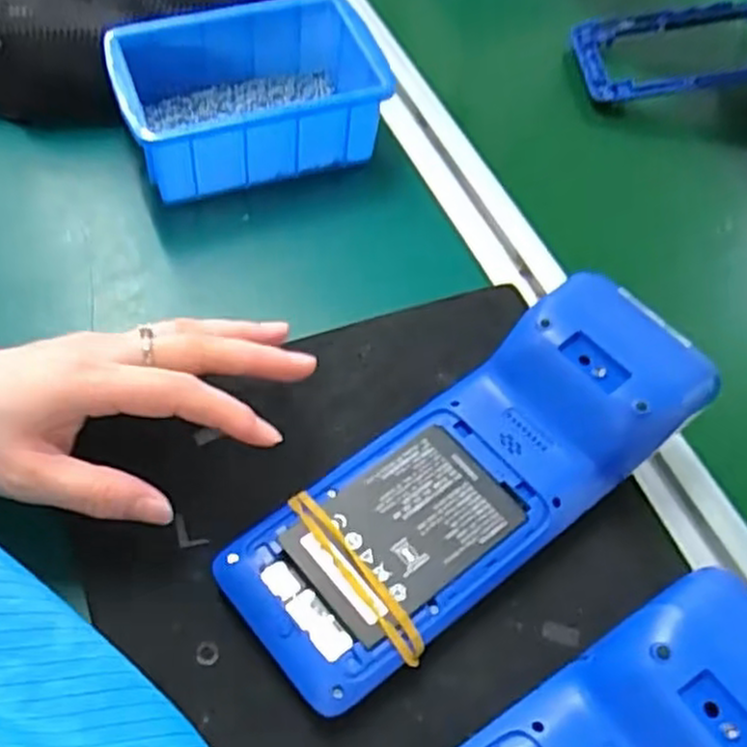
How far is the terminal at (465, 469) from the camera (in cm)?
32.2
